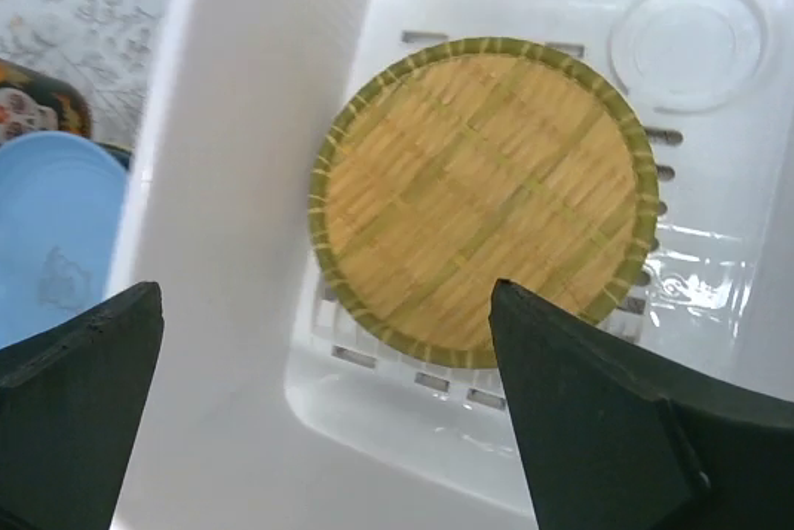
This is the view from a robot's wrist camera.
Q1. Relative to the hand, does the light blue plate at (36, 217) fall on the left or right? Tell me briefly.
A1. My answer: left.

Q2. if the hand moves 3 inches straight ahead, does it still fall short of the light blue plate
Yes or no?
A2. yes

